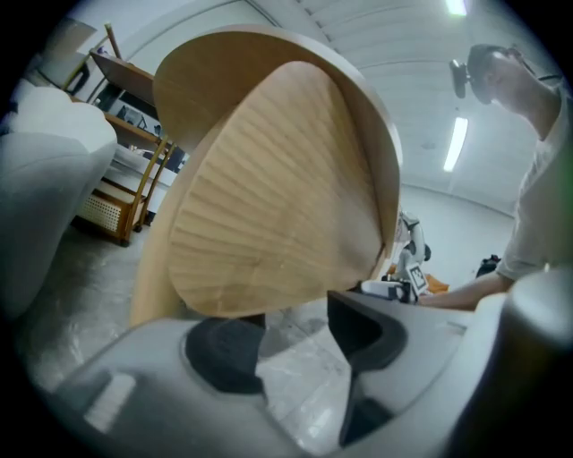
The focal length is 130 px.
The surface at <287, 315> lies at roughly 54 centimetres from the camera.
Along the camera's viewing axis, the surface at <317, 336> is 46 centimetres out.
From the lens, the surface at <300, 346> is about 38 centimetres away.
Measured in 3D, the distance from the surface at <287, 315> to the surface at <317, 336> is 16 centimetres.
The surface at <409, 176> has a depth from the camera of 267 centimetres.
